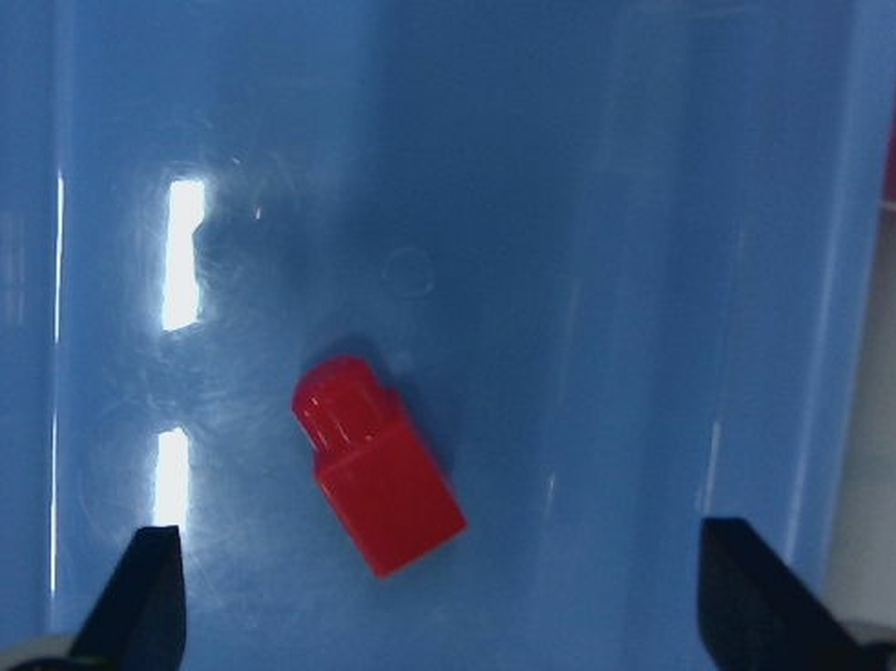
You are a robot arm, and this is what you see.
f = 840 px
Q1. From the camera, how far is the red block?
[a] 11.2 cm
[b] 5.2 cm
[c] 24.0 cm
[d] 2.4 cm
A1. c

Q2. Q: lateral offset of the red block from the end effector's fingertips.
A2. 0.8 cm left

